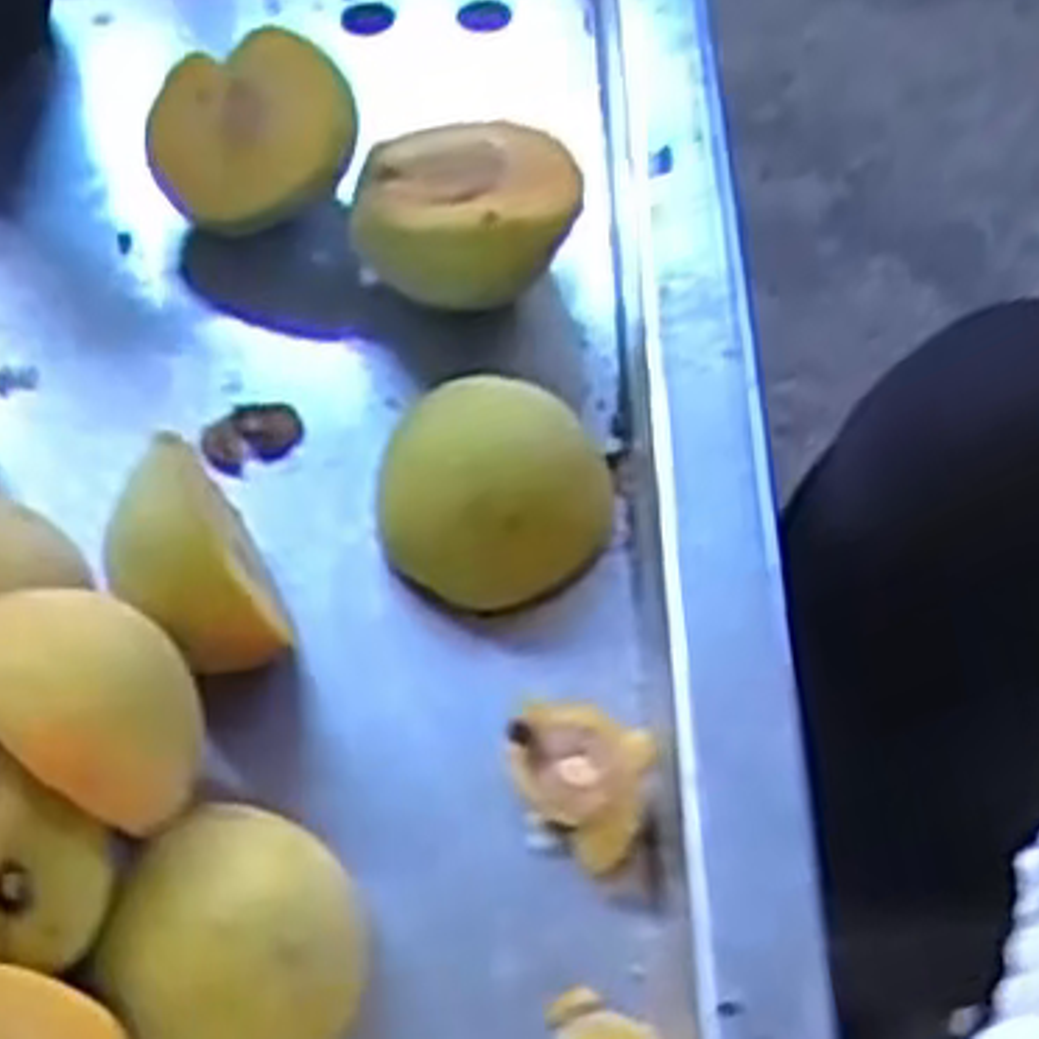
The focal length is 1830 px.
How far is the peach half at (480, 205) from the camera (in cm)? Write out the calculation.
Opposite edges: (350, 211), (582, 210)
True span: about 6.7 cm
Apparent span = sqrt((582 - 350)^2 + (211 - 210)^2) = 232 px
Depth = focal length * true span / apparent span = 1830 * 6.7 / 232 = 52.8 cm
